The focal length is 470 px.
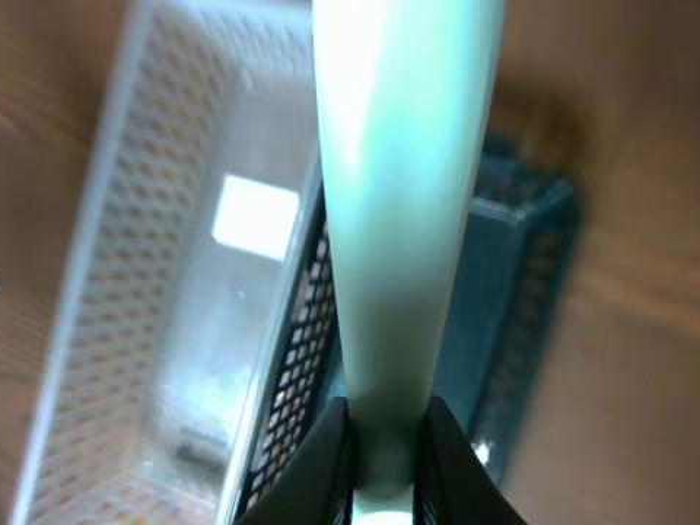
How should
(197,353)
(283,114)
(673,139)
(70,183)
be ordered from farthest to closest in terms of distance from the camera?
1. (70,183)
2. (197,353)
3. (283,114)
4. (673,139)

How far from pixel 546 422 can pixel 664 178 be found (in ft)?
0.542

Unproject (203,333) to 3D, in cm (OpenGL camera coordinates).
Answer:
(-10.4, -5.0, -34.5)

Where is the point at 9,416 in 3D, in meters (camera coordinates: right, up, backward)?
(-0.268, -0.122, -0.391)

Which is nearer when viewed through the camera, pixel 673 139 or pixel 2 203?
pixel 673 139

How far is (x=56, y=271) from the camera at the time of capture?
37.6cm

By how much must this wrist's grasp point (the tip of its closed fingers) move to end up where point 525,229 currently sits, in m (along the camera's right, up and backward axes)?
(0.101, 0.054, -0.187)

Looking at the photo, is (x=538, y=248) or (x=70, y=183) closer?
(x=538, y=248)

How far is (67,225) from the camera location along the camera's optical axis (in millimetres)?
372

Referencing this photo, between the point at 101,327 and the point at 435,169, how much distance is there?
366 mm

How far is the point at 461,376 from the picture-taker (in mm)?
297

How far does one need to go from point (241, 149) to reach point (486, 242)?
0.179 meters

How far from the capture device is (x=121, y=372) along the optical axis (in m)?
0.364

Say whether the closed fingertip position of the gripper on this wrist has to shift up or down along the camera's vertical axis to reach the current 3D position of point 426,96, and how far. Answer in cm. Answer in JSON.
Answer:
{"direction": "up", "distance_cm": 5.6}

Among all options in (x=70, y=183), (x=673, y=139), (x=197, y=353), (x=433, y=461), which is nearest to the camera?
(x=433, y=461)

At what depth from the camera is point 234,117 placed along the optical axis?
335 millimetres

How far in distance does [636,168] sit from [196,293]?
302 mm

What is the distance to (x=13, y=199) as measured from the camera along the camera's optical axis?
15.07 inches

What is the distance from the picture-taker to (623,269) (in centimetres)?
27.6

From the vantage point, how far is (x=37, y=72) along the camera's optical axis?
1.228 feet

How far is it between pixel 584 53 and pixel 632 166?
75 millimetres

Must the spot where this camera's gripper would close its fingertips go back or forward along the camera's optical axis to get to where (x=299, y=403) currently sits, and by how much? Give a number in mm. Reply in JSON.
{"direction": "forward", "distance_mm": 196}

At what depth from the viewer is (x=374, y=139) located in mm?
63

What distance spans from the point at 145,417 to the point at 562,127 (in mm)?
353

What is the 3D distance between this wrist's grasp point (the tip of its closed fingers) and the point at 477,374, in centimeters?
21.6

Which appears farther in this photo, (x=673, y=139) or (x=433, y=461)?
(x=673, y=139)

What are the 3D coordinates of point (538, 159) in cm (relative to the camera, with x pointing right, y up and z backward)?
(11.8, 6.4, -28.6)
